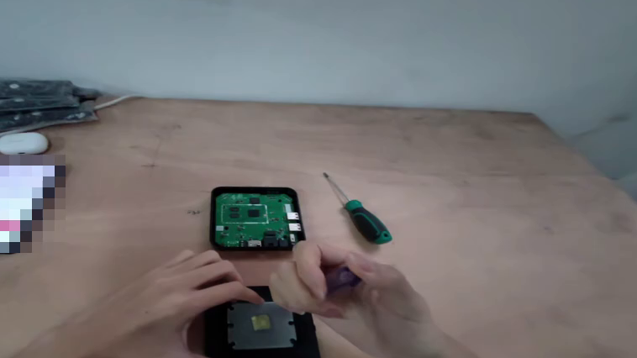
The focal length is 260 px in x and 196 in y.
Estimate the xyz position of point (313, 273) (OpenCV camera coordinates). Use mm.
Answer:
(-2, 83, 172)

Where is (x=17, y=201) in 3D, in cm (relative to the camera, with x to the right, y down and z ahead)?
(-35.9, 2.6, 23.6)

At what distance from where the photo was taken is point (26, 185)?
0.26m

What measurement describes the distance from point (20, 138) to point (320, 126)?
45.1 centimetres

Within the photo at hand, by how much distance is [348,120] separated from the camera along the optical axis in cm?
53.4

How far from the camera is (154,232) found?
10.35 inches

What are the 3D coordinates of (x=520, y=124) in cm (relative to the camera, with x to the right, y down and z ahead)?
(36.9, -12.6, 68.3)

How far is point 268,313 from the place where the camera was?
0.23 meters

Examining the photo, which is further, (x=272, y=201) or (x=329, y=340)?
(x=272, y=201)

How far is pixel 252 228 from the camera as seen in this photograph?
0.30 metres

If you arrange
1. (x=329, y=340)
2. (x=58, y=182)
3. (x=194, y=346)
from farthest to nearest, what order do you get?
1. (x=58, y=182)
2. (x=329, y=340)
3. (x=194, y=346)

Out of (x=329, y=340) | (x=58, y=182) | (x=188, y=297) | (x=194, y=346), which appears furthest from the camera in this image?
(x=58, y=182)

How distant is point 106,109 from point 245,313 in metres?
0.47

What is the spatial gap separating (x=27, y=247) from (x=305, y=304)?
1.195 feet

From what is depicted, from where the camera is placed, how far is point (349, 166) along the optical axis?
44.4 centimetres

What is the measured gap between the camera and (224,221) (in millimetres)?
297

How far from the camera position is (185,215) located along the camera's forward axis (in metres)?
0.29

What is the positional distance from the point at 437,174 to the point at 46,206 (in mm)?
573

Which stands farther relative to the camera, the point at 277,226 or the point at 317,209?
the point at 317,209

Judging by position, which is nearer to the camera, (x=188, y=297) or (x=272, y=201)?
(x=188, y=297)

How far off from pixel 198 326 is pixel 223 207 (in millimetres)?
177

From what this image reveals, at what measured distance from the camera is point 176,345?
156mm

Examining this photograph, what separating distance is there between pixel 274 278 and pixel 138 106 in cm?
44.4
